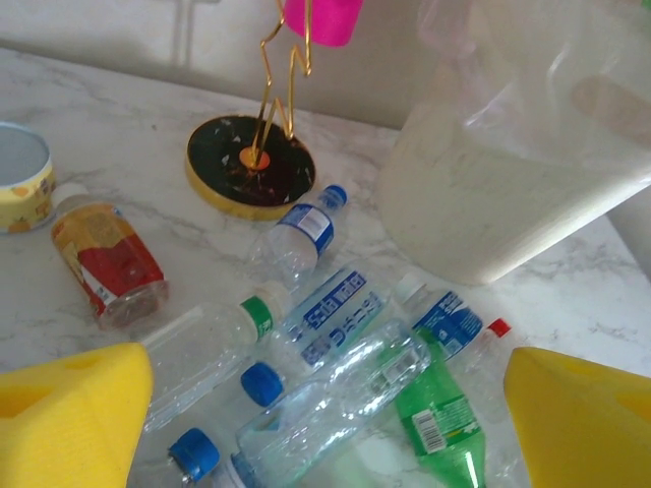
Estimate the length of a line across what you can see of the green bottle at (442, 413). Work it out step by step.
Physical span ≈ 5.7 cm
Edges: (407, 431), (467, 401)
Span in pixels = √((467 − 407)² + (431 − 401)²) = 67 px
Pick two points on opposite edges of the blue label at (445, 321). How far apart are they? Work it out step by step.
Physical span ≈ 4.6 cm
Edges: (432, 308), (467, 343)
Span in pixels = √((467 − 432)² + (343 − 308)²) = 49 px
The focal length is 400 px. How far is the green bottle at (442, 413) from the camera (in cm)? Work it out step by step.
Distance from the camera = focal length × physical span ÷ span in pixels = 400 × 5.7 ÷ 67 = 34.0 cm
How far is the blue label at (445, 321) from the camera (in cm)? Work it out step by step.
Distance from the camera = focal length × physical span ÷ span in pixels = 400 × 4.6 ÷ 49 = 37.6 cm
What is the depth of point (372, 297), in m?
0.37
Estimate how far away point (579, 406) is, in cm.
6.9
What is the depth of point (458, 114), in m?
0.33
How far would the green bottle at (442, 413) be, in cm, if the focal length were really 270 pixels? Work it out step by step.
Distance from the camera = focal length × physical span ÷ span in pixels = 270 × 5.7 ÷ 67 = 23.0 cm
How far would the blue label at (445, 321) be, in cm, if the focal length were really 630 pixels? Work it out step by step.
Distance from the camera = focal length × physical span ÷ span in pixels = 630 × 4.6 ÷ 49 = 59.1 cm
